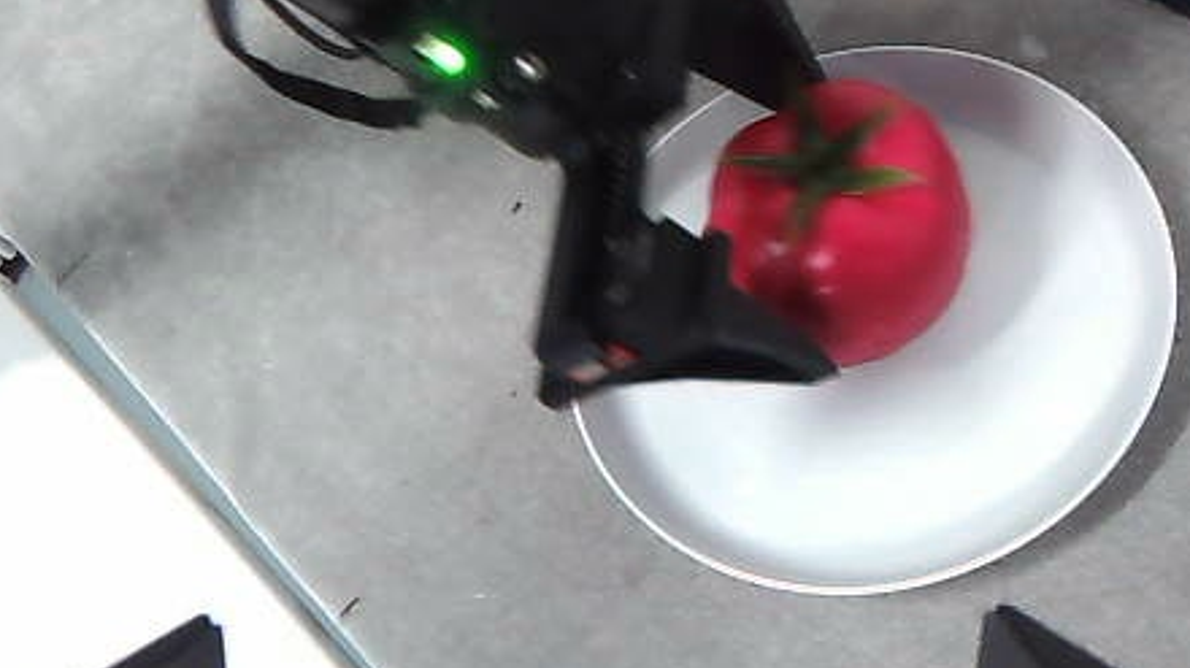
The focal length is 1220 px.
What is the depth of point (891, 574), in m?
0.35
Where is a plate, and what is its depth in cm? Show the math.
Pixel: (991, 444)
Edges: (745, 577), (1082, 106)
Size in pixels = sqrt((1082 - 745)^2 + (577 - 106)^2) = 579 px
True size: about 17.7 cm
Depth = focal length * true size / size in pixels = 1220 * 17.7 / 579 = 37.3 cm
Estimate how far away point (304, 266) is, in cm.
49.0
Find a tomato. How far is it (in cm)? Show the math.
Pixel: (842, 228)
Edges: (772, 117), (928, 325)
Size in pixels = sqrt((928 - 772)^2 + (325 - 117)^2) = 260 px
True size: about 7.6 cm
Depth = focal length * true size / size in pixels = 1220 * 7.6 / 260 = 35.7 cm
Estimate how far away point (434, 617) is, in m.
0.41
